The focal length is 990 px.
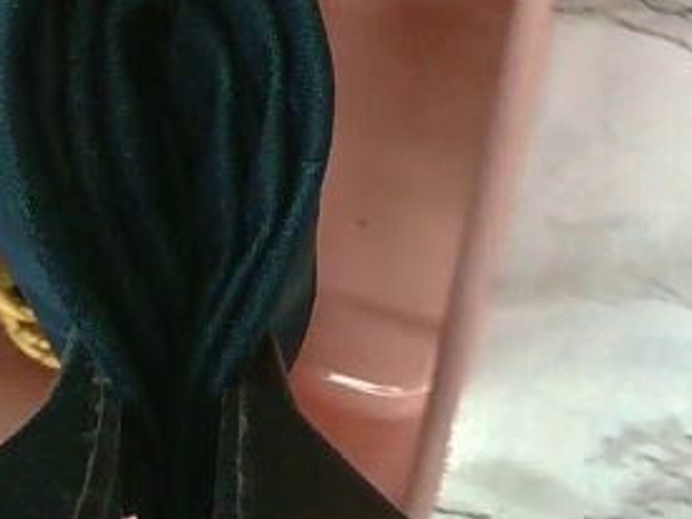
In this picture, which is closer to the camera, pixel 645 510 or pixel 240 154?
pixel 240 154

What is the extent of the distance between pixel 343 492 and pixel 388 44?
18.2cm

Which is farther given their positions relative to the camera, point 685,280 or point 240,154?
point 685,280

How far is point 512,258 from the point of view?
0.841ft

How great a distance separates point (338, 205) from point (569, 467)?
89 mm

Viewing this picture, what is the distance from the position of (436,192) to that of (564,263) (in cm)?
3.6

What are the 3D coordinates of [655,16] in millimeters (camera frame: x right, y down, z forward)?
(71, -57, 236)

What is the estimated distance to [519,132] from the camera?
170mm

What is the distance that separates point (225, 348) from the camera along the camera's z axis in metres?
0.108

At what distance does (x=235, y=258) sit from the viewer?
0.107m

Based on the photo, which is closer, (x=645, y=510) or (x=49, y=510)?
(x=49, y=510)

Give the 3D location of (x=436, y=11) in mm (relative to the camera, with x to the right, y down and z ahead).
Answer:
(22, -62, 247)

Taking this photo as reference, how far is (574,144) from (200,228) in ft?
0.517

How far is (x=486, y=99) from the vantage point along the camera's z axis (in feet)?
0.815

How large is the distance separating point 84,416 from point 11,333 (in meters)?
0.146

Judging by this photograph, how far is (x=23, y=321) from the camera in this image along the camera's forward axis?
22.8 cm

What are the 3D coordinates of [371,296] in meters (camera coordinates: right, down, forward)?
(0.006, 0.010, 0.266)

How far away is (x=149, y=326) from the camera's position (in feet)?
0.353

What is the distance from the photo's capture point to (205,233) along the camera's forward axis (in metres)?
0.108

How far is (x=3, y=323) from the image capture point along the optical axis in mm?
241

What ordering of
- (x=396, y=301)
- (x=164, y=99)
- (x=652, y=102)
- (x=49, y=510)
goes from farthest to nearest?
1. (x=396, y=301)
2. (x=652, y=102)
3. (x=164, y=99)
4. (x=49, y=510)

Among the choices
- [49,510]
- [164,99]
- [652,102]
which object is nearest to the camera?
[49,510]

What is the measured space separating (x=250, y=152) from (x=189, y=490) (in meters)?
0.038
